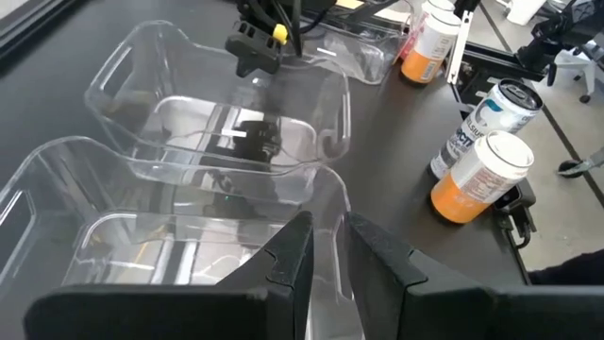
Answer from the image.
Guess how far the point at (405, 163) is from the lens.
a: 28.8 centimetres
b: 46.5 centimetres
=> b: 46.5 centimetres
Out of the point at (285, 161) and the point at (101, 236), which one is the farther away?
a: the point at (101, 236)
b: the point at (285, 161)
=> b: the point at (285, 161)
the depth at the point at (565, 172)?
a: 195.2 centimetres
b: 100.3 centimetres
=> a: 195.2 centimetres
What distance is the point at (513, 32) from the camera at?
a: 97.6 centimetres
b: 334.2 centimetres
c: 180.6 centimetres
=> b: 334.2 centimetres
